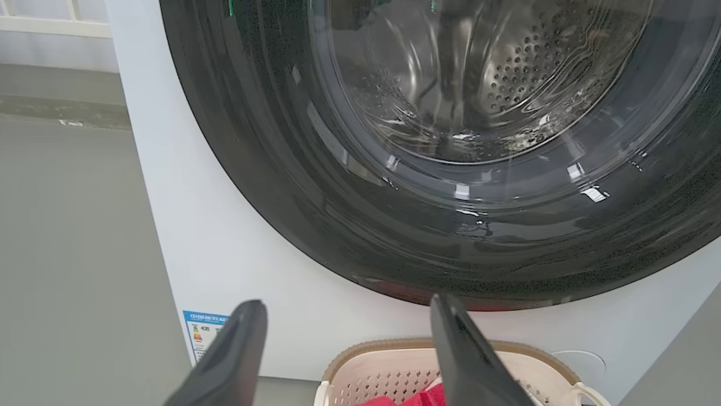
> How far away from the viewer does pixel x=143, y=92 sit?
about 12.5 inches
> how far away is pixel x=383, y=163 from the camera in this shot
about 14.3 inches
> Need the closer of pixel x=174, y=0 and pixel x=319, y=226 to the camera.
pixel x=174, y=0
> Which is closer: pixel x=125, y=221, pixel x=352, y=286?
pixel x=352, y=286
